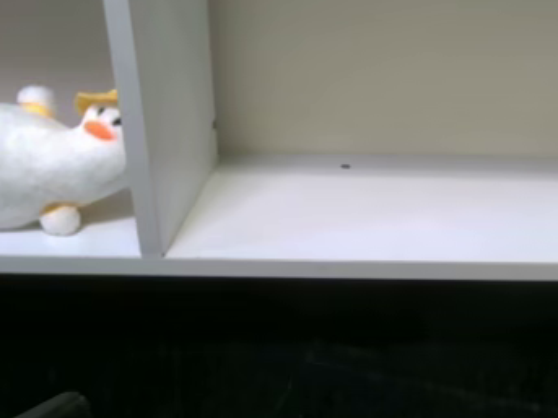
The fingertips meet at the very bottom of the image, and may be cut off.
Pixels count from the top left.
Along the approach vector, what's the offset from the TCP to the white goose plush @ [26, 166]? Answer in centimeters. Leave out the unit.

22.8

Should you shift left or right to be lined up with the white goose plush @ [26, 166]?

left

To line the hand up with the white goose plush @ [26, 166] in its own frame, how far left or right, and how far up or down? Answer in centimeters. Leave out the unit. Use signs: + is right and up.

[-19.9, -3.7]

